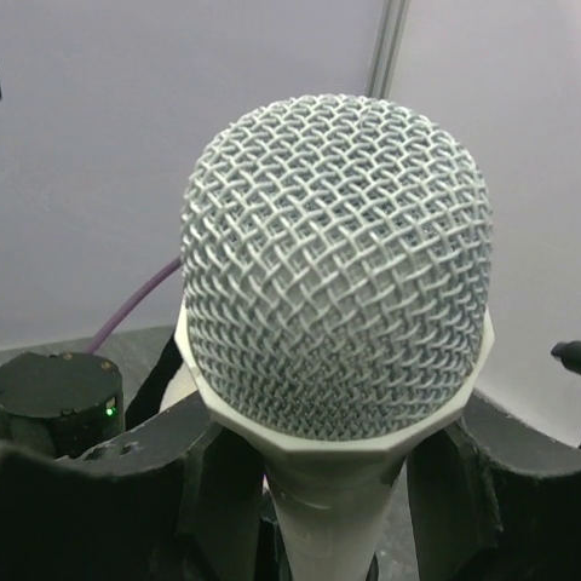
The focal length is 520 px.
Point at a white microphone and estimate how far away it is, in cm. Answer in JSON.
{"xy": [334, 332], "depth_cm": 6.8}
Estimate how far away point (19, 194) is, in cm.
65.0
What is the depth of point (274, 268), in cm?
6.8
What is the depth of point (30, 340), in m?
0.740
